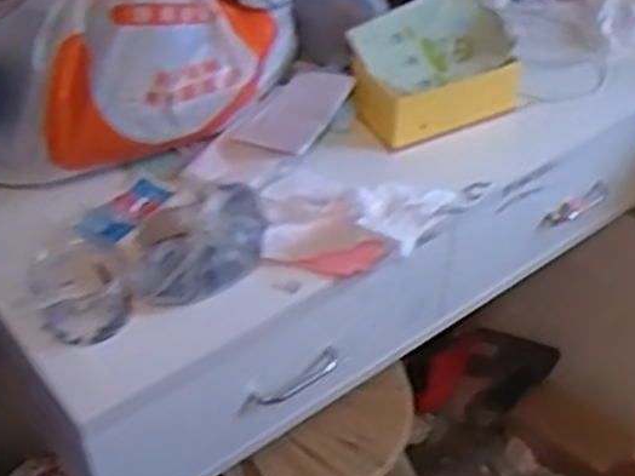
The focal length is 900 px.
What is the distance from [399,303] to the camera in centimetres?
93.3

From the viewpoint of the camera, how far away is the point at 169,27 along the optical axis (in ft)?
2.729

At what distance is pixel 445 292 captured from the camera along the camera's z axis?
0.989m

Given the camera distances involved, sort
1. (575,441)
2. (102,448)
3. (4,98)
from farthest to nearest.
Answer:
1. (575,441)
2. (4,98)
3. (102,448)

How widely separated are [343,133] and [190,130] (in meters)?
0.170

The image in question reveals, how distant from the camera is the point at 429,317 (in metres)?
1.002

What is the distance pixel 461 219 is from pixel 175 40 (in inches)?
13.17

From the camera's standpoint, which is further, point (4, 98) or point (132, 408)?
point (4, 98)

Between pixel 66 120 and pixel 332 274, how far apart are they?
0.926 feet

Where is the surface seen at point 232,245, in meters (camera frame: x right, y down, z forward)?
(-0.078, 0.007, 0.826)

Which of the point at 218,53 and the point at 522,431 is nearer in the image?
the point at 218,53

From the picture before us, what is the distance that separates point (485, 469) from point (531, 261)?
1.762ft

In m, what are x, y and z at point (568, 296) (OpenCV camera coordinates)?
(0.401, 0.093, 1.437)

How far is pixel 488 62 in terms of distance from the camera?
3.271 ft

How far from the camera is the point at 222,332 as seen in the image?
0.803 m

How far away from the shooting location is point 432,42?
100.8cm

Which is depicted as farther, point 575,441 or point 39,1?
point 575,441

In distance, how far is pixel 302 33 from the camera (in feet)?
3.482

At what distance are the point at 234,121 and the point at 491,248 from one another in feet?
1.043

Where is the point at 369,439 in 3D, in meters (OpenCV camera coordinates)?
(0.076, 0.296, 1.331)

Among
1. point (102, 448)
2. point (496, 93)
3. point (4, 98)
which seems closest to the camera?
point (102, 448)

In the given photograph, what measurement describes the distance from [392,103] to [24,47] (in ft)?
1.231

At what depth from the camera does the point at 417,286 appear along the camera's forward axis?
93.8 centimetres
